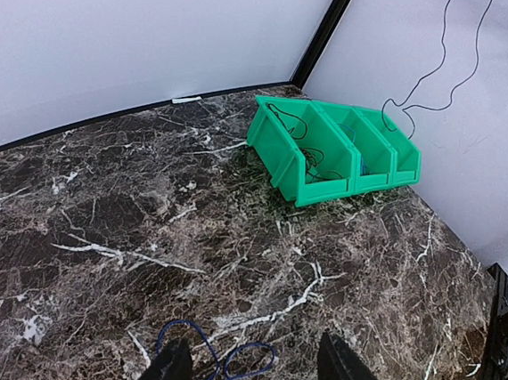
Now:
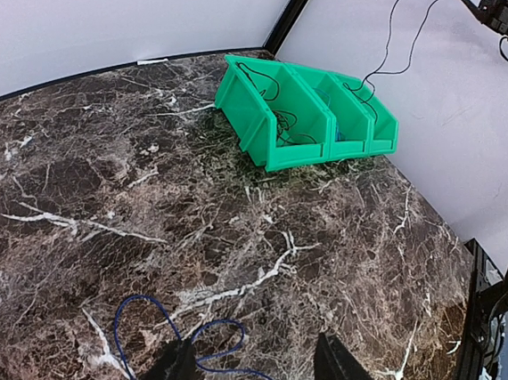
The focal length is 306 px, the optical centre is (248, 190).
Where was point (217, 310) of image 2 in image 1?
[251, 334]
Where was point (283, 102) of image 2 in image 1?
[311, 140]
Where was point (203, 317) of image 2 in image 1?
[238, 340]
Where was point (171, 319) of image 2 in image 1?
[209, 341]
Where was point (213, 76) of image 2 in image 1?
[244, 114]
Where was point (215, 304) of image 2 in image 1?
[248, 329]
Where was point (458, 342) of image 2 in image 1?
[478, 365]
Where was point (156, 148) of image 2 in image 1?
[194, 185]
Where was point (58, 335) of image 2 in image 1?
[105, 353]
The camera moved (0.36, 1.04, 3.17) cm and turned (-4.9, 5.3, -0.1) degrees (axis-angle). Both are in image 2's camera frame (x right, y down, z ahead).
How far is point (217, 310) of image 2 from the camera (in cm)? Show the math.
Match in image 1: (251, 334)
Lens distortion: too large to triangulate
Estimated depth ≈ 27.4 cm
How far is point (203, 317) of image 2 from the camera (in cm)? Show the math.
Match in image 1: (238, 340)
Lens distortion: too large to triangulate
Estimated depth ≈ 26.4 cm
